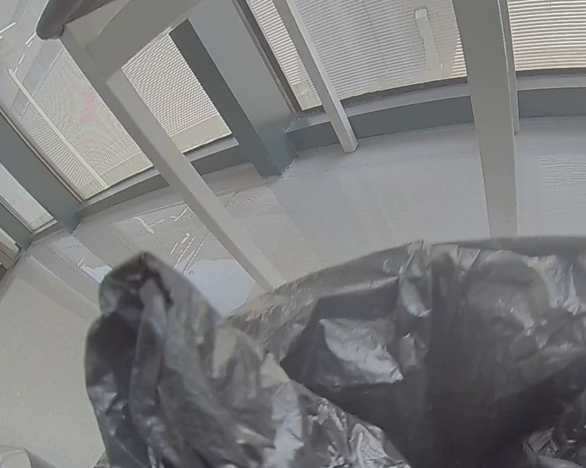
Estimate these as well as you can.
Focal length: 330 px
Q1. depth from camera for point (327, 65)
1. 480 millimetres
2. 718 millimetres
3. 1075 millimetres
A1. 2

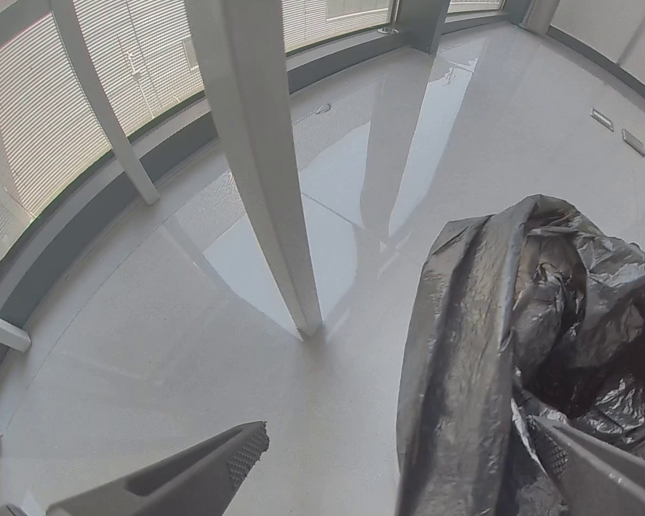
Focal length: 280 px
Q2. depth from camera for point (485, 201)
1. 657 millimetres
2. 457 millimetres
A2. 2

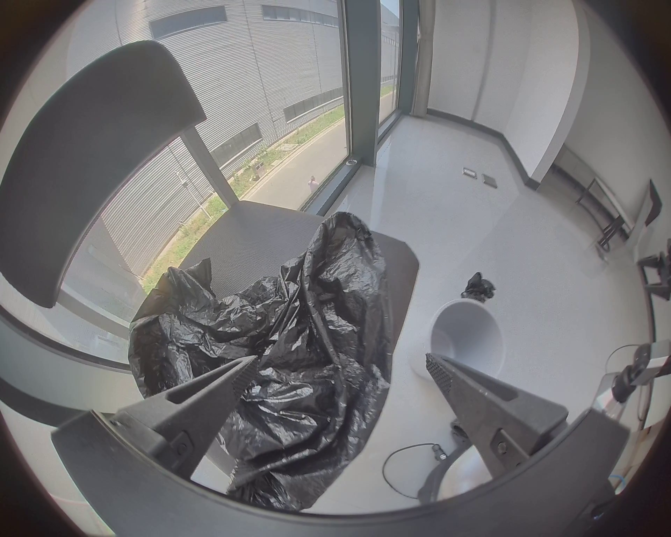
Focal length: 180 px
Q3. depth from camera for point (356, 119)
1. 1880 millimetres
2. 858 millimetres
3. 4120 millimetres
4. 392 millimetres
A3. 2

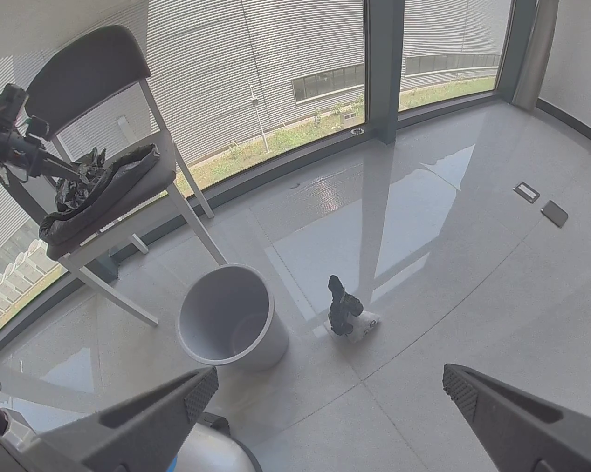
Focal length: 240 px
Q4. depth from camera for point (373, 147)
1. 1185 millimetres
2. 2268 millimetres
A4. 1

